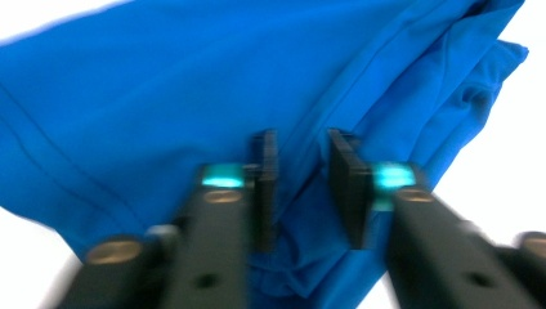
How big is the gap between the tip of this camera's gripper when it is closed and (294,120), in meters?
0.023

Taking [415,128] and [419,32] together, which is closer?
[415,128]

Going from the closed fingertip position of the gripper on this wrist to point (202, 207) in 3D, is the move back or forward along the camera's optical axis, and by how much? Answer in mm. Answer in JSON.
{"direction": "back", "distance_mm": 45}

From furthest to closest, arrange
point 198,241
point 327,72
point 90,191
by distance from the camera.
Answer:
1. point 327,72
2. point 90,191
3. point 198,241

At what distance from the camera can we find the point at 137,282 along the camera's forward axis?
0.173 ft

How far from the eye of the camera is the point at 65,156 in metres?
0.111

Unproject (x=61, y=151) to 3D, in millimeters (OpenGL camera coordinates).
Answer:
(-84, 1, -110)

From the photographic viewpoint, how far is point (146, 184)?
4.52 inches

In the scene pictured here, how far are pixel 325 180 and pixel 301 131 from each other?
2.4 centimetres

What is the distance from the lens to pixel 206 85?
125 millimetres

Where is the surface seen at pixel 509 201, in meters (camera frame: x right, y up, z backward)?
(0.110, -0.022, -0.129)

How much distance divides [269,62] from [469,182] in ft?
0.360

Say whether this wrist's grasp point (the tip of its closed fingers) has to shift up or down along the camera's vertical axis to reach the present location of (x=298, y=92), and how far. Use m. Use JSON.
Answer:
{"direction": "up", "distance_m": 0.035}

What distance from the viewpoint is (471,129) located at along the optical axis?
133 millimetres

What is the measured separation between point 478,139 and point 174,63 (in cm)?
15.0

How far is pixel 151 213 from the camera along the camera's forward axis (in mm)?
114

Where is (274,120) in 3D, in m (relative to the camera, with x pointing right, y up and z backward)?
(0.001, 0.015, -0.123)

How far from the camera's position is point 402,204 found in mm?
68

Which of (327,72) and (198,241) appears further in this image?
(327,72)

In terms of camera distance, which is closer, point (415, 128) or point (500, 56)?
point (415, 128)

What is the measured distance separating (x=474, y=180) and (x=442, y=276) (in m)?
0.106

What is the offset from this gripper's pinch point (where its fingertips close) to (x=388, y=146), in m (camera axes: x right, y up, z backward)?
(0.038, 0.010, -0.002)

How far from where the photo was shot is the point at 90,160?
0.111 metres

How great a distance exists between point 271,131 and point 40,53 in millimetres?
103

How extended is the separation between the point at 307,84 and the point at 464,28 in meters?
0.091

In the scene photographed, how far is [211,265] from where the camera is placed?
0.050 metres

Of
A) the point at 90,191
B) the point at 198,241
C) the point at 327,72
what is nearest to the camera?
the point at 198,241
